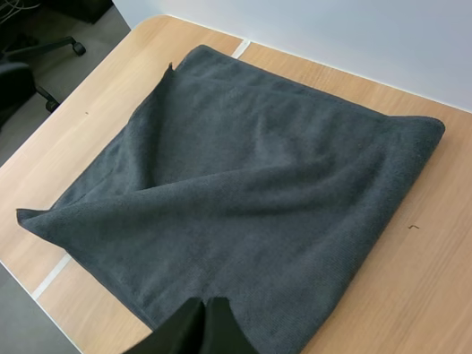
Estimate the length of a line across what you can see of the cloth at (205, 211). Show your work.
Real span ~ 33.7 cm
Edge pixels: (139, 317), (288, 81)
Span in pixels = sqrt((288 - 139)**2 + (317 - 81)**2) = 279 px
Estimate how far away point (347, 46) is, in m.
0.397
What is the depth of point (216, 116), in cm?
44.9
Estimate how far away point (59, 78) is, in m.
1.783
